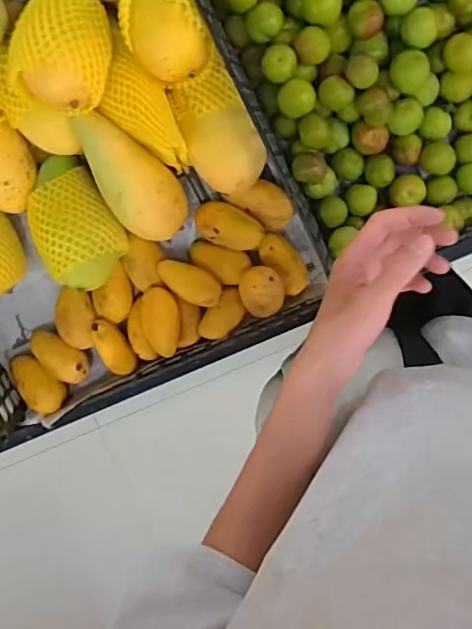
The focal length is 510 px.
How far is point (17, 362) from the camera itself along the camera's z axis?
26.32 inches

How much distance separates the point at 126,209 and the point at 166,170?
60mm

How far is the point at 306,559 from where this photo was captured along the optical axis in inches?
13.45

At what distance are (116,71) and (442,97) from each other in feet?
1.149

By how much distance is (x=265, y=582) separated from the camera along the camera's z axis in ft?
1.135

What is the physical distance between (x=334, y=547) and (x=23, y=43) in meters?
0.489

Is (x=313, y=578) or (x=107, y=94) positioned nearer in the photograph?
(x=313, y=578)

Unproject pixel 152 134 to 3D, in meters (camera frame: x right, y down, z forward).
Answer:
(-0.082, -0.180, 0.505)

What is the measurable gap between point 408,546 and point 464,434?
107 mm

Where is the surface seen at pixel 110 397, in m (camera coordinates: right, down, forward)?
(-0.151, 0.099, 0.638)

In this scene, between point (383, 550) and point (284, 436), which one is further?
point (284, 436)

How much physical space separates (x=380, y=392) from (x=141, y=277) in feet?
1.059

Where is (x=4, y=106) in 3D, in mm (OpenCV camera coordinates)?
(-245, -222, 546)

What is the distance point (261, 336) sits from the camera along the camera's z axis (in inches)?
23.48

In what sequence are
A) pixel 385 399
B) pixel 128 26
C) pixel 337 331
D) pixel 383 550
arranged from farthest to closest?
pixel 128 26, pixel 385 399, pixel 337 331, pixel 383 550

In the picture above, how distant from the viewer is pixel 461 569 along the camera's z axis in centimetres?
27.3

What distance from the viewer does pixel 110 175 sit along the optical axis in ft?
1.753

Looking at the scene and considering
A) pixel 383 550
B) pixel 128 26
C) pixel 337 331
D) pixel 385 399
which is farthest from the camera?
pixel 128 26

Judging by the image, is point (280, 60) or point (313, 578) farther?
point (280, 60)

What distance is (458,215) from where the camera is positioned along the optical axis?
552 millimetres

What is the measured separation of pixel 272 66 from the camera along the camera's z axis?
20.08 inches

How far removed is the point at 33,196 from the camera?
1.876 ft

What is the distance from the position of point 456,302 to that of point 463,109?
0.262 metres
